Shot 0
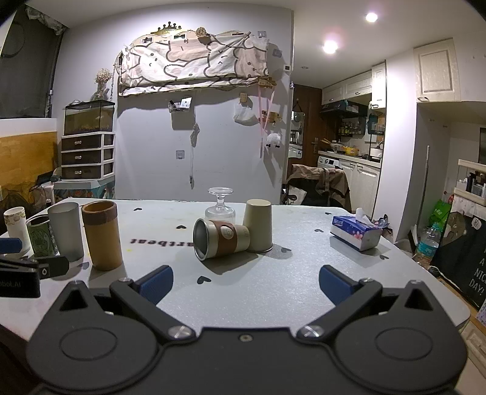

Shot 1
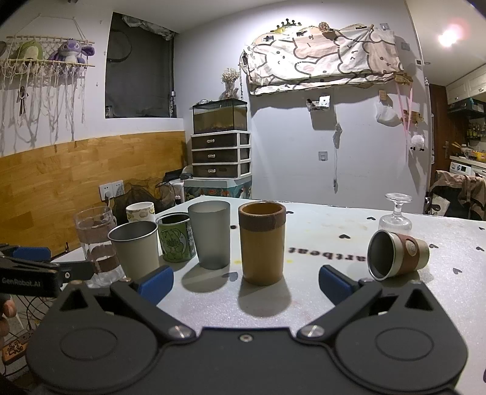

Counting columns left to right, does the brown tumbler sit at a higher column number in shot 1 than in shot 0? yes
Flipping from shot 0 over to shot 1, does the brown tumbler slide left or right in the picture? right
